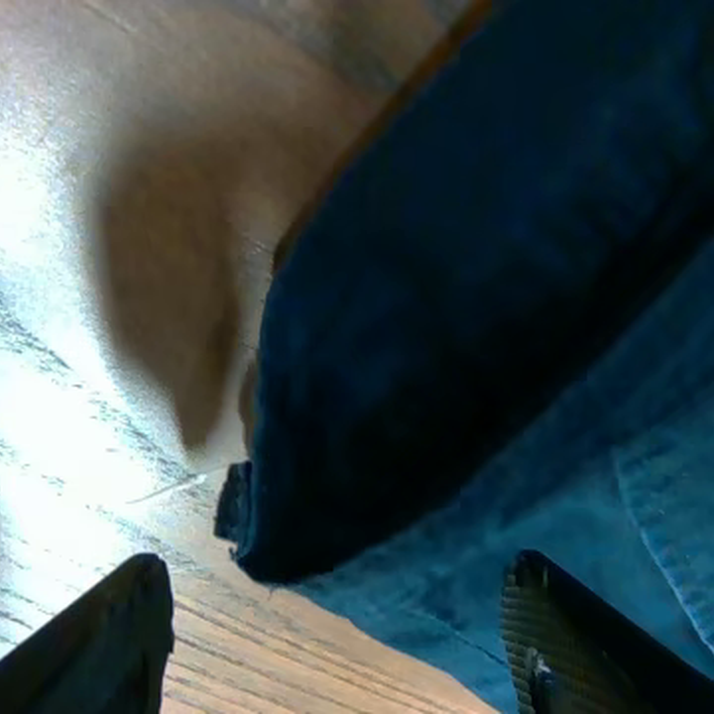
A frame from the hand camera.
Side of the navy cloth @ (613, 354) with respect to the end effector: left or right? Right
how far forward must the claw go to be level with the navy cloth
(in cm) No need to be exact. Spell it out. Two centimetres
